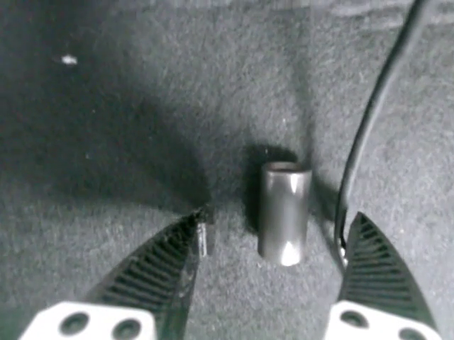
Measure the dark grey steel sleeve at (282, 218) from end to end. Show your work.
Actual size ≈ 3.9 cm
Opposite edges: (279, 264), (287, 162)
Apparent size = sqrt((287 - 279)^2 + (264 - 162)^2) = 102 px
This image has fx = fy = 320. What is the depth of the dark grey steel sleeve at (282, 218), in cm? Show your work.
Depth = focal length * actual size / apparent size = 320 * 3.9 / 102 = 12.2 cm
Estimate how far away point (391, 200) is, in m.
0.133
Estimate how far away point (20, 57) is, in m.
0.126
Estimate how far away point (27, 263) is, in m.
0.146
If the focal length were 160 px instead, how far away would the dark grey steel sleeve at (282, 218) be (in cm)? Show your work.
Depth = focal length * actual size / apparent size = 160 * 3.9 / 102 = 6.1 cm
